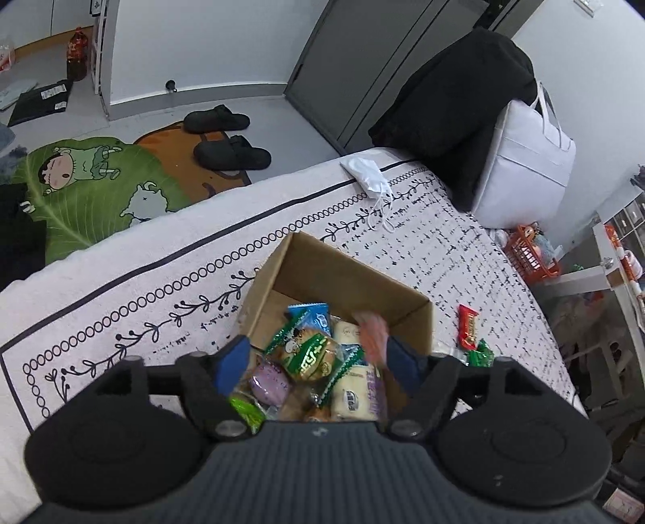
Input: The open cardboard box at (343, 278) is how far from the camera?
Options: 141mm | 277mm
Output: 277mm
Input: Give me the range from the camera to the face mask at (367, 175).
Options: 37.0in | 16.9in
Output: 16.9in
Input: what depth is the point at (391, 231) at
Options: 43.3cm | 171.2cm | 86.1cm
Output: 43.3cm
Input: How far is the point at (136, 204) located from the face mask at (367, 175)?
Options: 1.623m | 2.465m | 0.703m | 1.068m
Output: 0.703m
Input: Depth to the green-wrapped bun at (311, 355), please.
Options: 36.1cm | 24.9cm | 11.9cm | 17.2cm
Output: 24.9cm
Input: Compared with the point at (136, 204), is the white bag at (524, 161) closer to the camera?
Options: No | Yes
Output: Yes
